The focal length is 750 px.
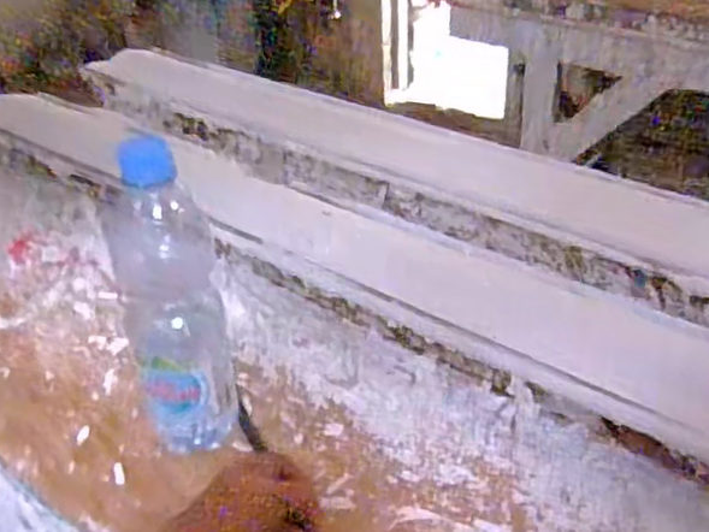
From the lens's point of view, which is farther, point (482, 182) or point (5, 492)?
point (482, 182)

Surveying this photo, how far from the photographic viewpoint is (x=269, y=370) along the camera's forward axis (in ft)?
2.10

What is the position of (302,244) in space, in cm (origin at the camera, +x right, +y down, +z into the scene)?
(-5.0, -2.0, 72.4)

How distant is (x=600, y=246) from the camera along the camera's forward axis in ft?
2.38

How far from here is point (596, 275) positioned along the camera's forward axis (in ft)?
2.33

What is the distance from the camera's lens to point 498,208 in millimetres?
786

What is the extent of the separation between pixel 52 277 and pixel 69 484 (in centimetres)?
27.9

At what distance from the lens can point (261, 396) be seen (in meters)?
0.61

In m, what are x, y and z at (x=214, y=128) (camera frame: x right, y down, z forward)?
(-0.191, -0.188, 1.020)

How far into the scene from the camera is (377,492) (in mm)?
530

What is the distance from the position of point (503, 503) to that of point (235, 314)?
29.8 centimetres

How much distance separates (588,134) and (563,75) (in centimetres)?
14.2

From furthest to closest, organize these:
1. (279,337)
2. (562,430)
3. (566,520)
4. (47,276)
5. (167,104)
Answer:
(167,104)
(47,276)
(279,337)
(562,430)
(566,520)

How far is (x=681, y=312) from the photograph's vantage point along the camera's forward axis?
2.217 ft

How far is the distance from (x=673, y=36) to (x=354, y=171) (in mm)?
975

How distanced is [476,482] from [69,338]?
1.268 feet

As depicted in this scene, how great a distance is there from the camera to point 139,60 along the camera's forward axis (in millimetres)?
1152

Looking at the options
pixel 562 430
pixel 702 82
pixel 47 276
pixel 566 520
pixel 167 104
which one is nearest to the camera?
pixel 566 520

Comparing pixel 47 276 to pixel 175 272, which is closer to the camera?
pixel 175 272

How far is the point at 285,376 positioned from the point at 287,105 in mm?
493

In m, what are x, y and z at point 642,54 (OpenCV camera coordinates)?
(0.599, -0.440, 1.557)

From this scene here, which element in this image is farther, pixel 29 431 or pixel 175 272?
pixel 29 431

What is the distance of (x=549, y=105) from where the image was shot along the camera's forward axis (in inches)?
67.15
